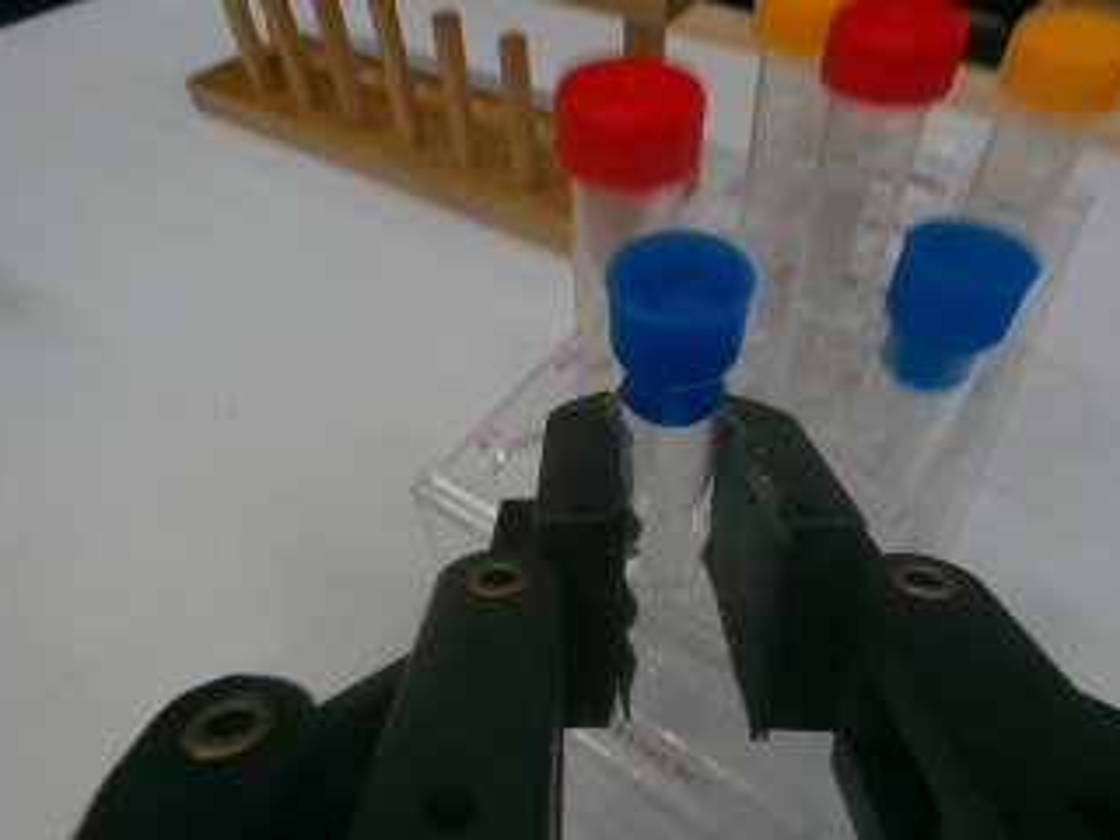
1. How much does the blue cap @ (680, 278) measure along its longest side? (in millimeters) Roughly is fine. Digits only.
19
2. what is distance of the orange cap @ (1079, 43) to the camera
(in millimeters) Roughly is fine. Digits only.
124
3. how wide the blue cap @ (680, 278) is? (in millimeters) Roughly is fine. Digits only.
12
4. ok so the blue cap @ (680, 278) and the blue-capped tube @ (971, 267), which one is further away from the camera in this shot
blue-capped tube
